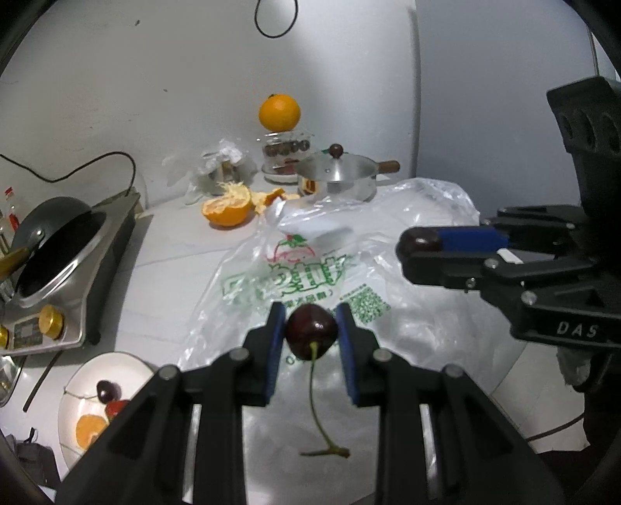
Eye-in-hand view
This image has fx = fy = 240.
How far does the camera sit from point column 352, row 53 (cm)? Depth: 54.0 centimeters.
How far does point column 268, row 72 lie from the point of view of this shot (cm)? Somewhere near 49.5 centimeters.
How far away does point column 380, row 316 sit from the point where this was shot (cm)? 24.9 centimeters or so.
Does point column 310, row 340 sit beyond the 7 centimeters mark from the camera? yes
